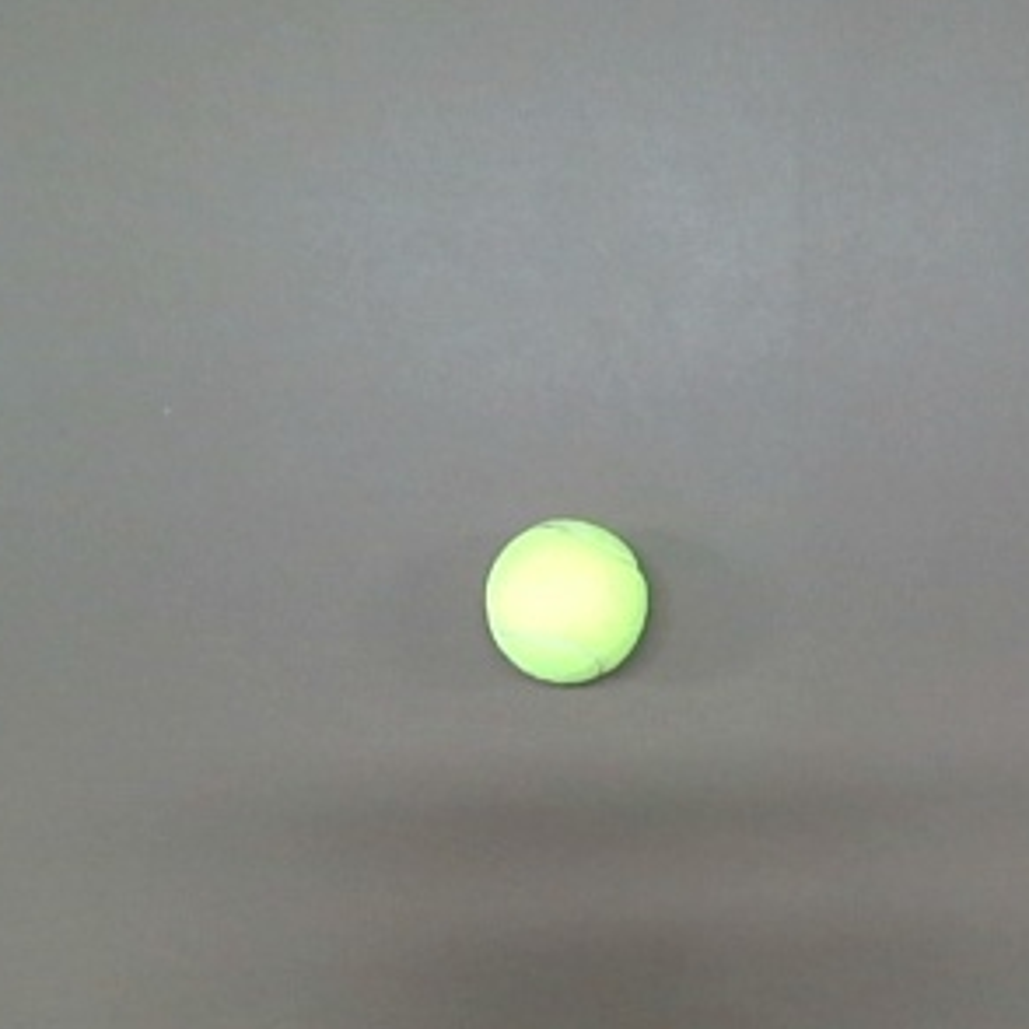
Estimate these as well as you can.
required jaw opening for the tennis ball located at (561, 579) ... 0.063 metres
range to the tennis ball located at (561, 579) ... 0.538 metres
